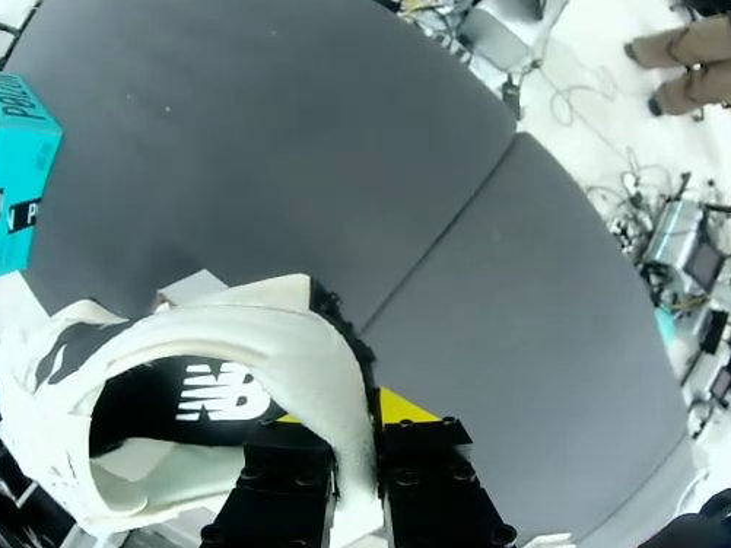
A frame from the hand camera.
Q1. Please determine how far apart point x=365, y=488 and point x=295, y=53 are. Give it in centimeters.
A1. roughly 39.6 cm

Q2. Point x=590, y=247 to point x=426, y=276, how far in centimeters?
A2. roughly 25.0 cm

Q3. closer one? point x=171, y=305 / point x=365, y=488
A3. point x=365, y=488

Q4. From where the camera stands, is point x=295, y=53 or point x=590, y=247 closer?
A4. point x=295, y=53

Q5. For this image, determine the depth of point x=426, y=276. Give it in centimeters.
A5. roughly 34.8 cm

